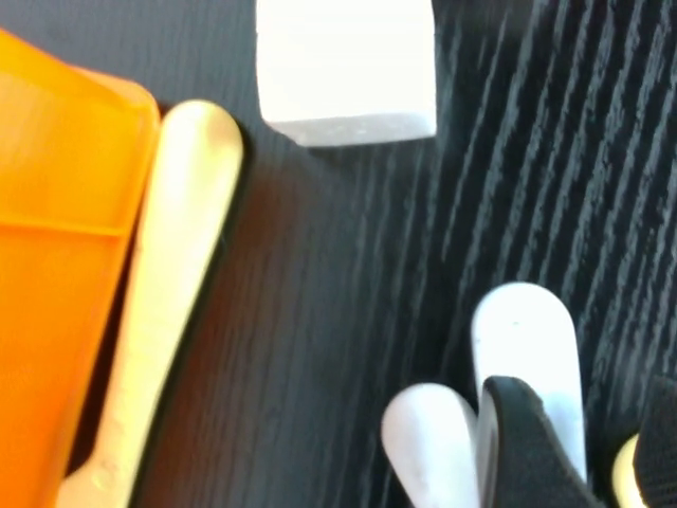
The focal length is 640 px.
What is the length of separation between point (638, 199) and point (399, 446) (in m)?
0.08

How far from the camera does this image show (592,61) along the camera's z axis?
0.15m

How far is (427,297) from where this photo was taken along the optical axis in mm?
155

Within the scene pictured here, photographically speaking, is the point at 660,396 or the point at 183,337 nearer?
the point at 660,396

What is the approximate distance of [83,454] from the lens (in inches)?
6.73

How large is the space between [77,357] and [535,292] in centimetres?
11.1

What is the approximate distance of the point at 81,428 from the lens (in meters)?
0.17

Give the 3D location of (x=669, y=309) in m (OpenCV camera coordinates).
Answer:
(0.075, 0.011, 0.144)

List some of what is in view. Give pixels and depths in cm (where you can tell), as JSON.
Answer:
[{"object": "yellow handle", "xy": [627, 476]}, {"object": "white block", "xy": [343, 69]}, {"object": "blue handle", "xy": [529, 339], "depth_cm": 14.5}, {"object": "cream utensil", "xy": [169, 287], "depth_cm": 16.1}, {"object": "holder", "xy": [53, 232]}]

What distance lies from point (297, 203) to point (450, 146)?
4.1 cm

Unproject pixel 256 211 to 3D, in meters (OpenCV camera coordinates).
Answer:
(-0.020, -0.013, 0.167)

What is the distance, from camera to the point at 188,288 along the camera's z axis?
0.16 m

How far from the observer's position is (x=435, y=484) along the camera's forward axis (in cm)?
14.1

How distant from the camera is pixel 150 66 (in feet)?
0.58

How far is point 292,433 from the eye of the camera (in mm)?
161

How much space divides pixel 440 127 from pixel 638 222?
5.0 centimetres
